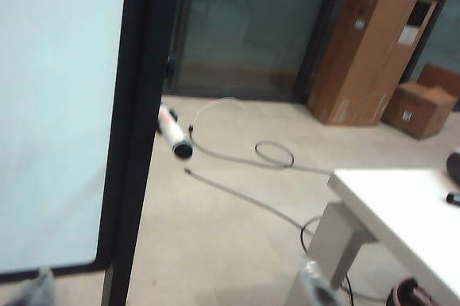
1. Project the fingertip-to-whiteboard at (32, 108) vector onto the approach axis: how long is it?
The fingertips would draw even with the whiteboard at (32, 108) after a forward move of 18.9 cm.
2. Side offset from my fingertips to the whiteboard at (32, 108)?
I need to move sideways to line up with the whiteboard at (32, 108), and the move is 13.4 cm left.
